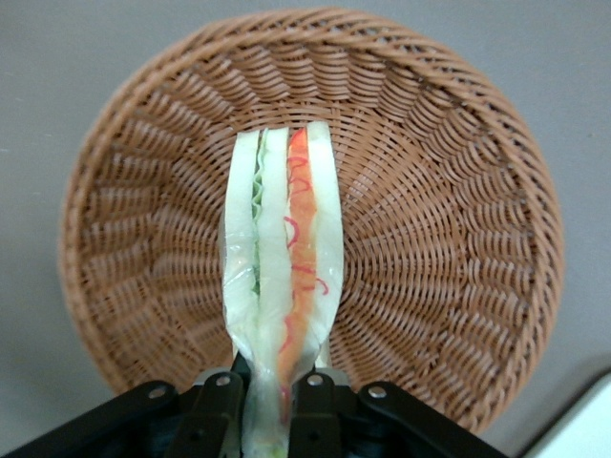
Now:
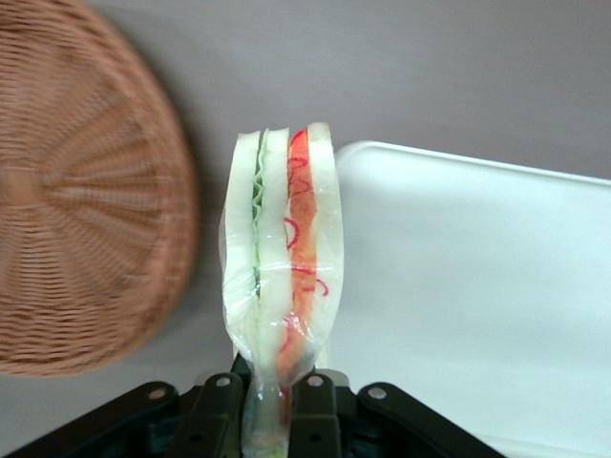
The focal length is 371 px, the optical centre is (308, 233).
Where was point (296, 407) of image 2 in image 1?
on the gripper
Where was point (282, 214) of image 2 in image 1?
moved
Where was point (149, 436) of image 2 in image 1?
on the gripper
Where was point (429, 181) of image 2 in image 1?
out of view
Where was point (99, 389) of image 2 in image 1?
out of view
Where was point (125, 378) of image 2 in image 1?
out of view
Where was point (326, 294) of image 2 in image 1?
moved
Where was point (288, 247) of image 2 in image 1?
moved
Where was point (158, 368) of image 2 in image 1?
out of view
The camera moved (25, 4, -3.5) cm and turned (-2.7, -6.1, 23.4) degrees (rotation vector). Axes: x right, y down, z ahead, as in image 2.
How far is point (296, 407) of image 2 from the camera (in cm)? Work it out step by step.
Match in image 1: it moves with the camera, so can't triangulate
Estimated depth ≈ 10.2 cm
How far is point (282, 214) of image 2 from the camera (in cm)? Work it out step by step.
Match in image 1: it moved, so can't triangulate
Estimated depth ≈ 15.9 cm
